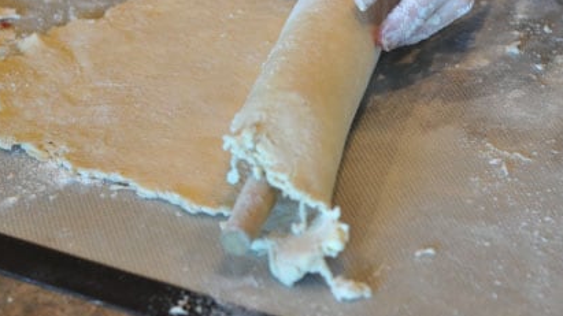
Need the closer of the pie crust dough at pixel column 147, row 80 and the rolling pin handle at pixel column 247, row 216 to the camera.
The rolling pin handle.
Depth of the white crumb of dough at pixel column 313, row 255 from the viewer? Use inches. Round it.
Roughly 33 in.
